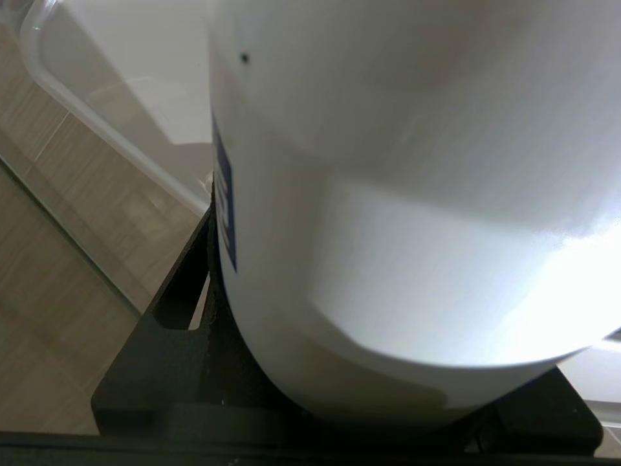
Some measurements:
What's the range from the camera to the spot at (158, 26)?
234 mm
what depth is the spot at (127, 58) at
241 mm
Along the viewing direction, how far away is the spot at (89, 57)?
241 mm
